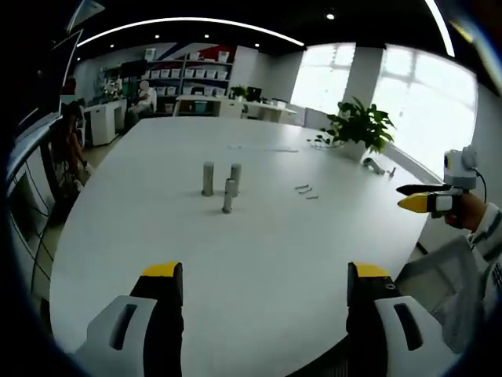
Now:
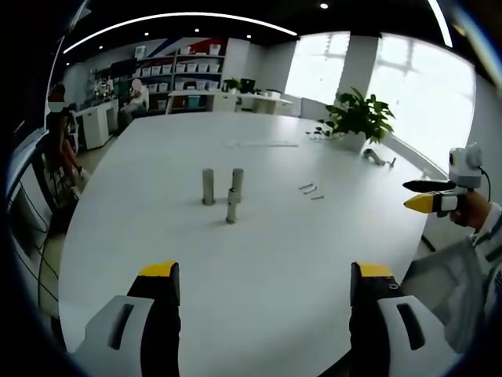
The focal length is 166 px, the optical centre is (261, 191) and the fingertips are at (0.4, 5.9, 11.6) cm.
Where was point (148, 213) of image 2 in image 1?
[150, 203]
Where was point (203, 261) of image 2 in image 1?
[200, 246]
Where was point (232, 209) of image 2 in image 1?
[229, 199]
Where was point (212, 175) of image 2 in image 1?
[212, 168]
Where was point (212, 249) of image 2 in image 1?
[209, 236]
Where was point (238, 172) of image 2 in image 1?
[237, 167]
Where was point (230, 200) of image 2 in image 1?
[226, 190]
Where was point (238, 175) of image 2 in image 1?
[236, 170]
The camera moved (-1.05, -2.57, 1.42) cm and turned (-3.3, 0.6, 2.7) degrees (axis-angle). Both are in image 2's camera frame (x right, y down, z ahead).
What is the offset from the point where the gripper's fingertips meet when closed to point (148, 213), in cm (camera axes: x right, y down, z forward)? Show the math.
In image 1: (150, 203)
Lens distortion: too large to triangulate
Depth by eye ≈ 24.4 cm
Right of the camera ≈ -20.2 cm
Down from the camera ≈ 3.8 cm
From the fingertips = (right, down, depth) - fingertips = (-20.2, 3.8, 24.4) - (0.4, 5.9, 11.6) = (-20.6, -2.1, 12.8) cm
Is that point where the fingertips would close? no
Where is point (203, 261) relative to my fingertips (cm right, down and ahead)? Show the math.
In image 1: (200, 246)
Lens distortion: too large to triangulate
Depth by eye ≈ 20.4 cm
Right of the camera ≈ -8.0 cm
Down from the camera ≈ 9.5 cm
From the fingertips = (right, down, depth) - fingertips = (-8.0, 9.5, 20.4) - (0.4, 5.9, 11.6) = (-8.4, 3.6, 8.8) cm
Is that point where the fingertips would close? no
